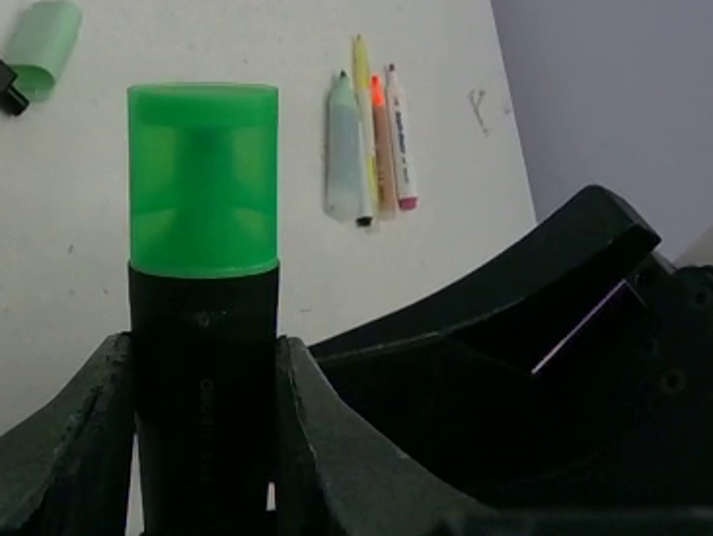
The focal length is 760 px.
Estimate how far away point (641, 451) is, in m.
0.131
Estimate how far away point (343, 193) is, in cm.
47.7
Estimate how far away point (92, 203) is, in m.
0.332
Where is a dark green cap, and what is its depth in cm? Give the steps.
Pixel: (201, 137)
Endpoints: (203, 84), (203, 277)
Size in the image = 277 - 84 = 193 px
True size ≈ 3.3 cm
Distance from the camera = focal length * true size / size in the image = 760 * 3.3 / 193 = 13.0 cm
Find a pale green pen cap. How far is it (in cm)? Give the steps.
Pixel: (41, 43)
Endpoints: (12, 33), (67, 59)
Size in the image = sqrt((67 - 12)^2 + (59 - 33)^2) = 61 px
True size ≈ 2.5 cm
Distance from the camera = focal length * true size / size in the image = 760 * 2.5 / 61 = 31.1 cm
